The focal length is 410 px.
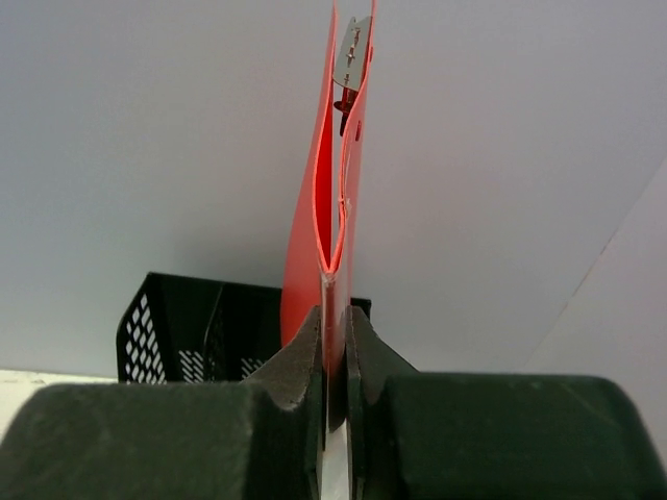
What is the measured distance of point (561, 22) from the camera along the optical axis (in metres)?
0.336

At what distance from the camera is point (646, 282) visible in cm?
42.6

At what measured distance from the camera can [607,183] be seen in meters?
0.428

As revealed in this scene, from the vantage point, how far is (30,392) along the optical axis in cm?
60.2

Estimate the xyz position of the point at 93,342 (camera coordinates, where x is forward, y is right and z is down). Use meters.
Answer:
(0.583, -0.352, 0.128)

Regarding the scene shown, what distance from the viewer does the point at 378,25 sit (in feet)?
1.104

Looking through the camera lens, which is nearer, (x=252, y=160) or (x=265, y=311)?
(x=252, y=160)

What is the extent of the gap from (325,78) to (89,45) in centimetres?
20.2

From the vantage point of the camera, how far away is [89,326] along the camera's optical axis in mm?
564

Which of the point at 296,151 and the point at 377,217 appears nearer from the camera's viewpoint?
the point at 296,151

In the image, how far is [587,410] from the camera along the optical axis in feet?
0.106

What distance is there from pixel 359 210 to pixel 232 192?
0.136 metres

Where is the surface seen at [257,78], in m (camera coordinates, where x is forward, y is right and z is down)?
(0.361, -0.072, -0.154)

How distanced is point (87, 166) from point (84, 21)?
13.8cm

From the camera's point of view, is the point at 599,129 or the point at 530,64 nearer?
the point at 530,64

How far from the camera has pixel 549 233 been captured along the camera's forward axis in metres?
0.468

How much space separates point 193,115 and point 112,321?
0.332 metres
